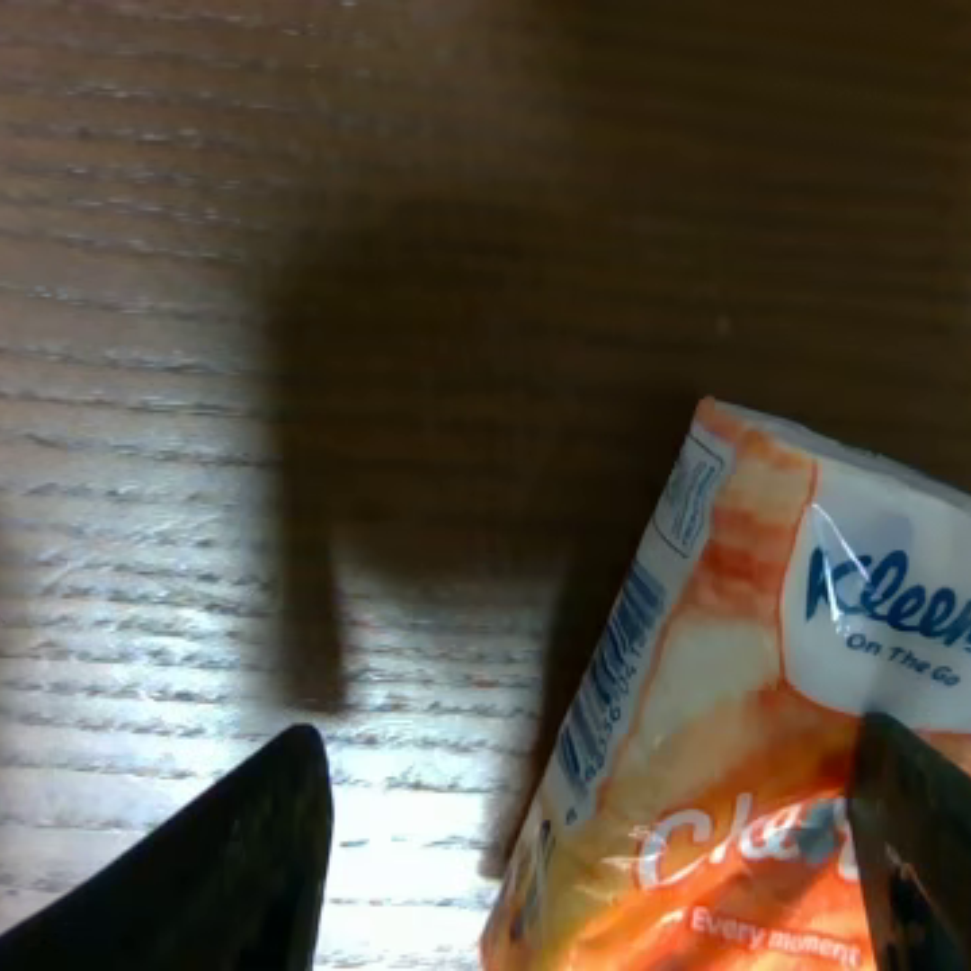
> Tell me if the tool tip is pointed at the barcode near (600, 702) with no more than 2cm of miss.
Yes.
